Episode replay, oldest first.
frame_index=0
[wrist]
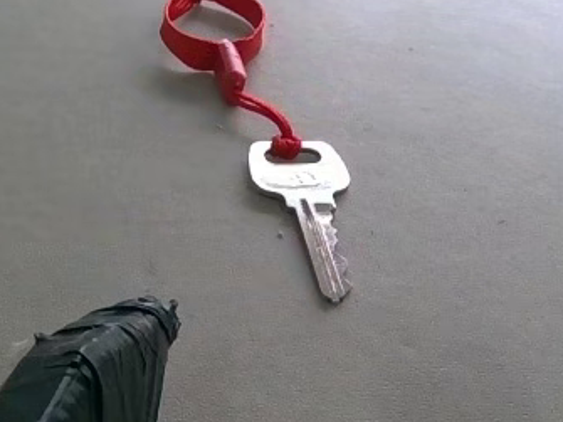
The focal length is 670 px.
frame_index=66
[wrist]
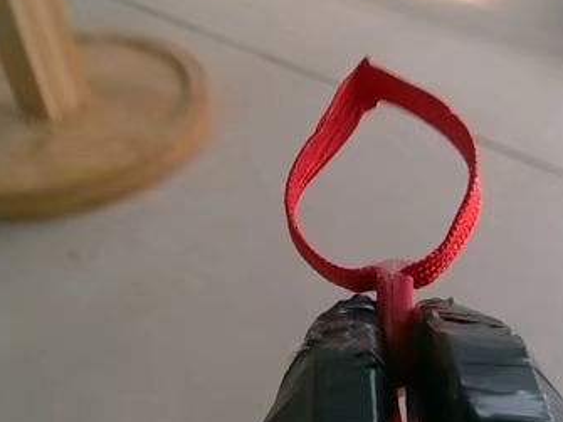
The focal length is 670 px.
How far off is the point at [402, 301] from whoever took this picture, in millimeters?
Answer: Somewhere near 90 mm.
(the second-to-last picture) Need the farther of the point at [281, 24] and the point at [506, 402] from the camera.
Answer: The point at [281, 24] is the farther one.
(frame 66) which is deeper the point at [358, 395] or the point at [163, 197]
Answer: The point at [163, 197], by depth.
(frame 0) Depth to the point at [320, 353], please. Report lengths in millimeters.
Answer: Its depth is about 142 mm.
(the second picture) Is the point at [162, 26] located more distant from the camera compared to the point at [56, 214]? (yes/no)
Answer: Yes.
